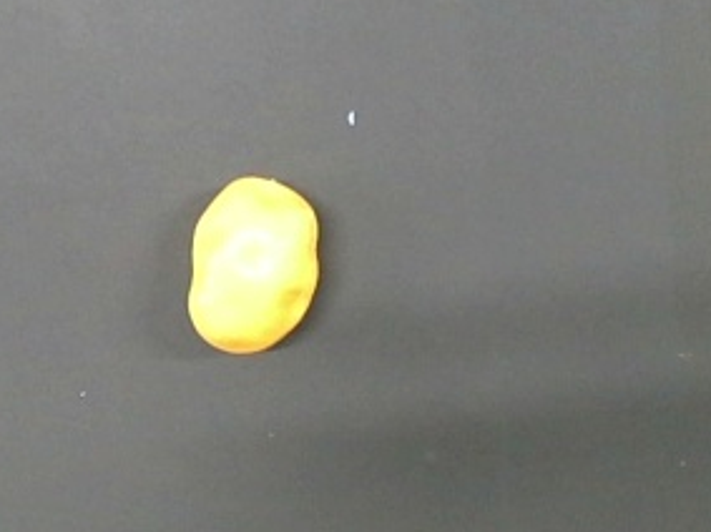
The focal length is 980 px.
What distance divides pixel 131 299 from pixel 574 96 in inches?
10.64

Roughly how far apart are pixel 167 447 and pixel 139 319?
77 mm

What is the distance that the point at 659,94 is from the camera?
550 mm

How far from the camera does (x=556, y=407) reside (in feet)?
1.891

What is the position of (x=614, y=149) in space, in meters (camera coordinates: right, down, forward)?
(0.142, -0.065, 0.553)

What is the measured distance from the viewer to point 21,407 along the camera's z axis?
0.547m

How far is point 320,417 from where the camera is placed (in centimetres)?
56.5

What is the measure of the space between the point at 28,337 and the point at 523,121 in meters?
0.303

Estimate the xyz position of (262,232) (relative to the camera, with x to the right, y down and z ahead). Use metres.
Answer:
(-0.048, -0.017, 0.497)

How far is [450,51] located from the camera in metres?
0.536

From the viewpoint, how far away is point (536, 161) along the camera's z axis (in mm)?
551

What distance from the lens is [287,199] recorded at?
1.681 ft

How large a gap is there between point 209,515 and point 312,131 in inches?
9.10

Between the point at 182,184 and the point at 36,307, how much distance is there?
10.9cm

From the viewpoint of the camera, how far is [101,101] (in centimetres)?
52.2

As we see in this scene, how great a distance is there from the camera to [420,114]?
540 millimetres

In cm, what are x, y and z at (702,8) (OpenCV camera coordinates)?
(18.7, -14.0, 54.4)

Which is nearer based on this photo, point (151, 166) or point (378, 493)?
point (151, 166)

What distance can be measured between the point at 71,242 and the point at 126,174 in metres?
0.050

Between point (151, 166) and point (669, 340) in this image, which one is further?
point (669, 340)
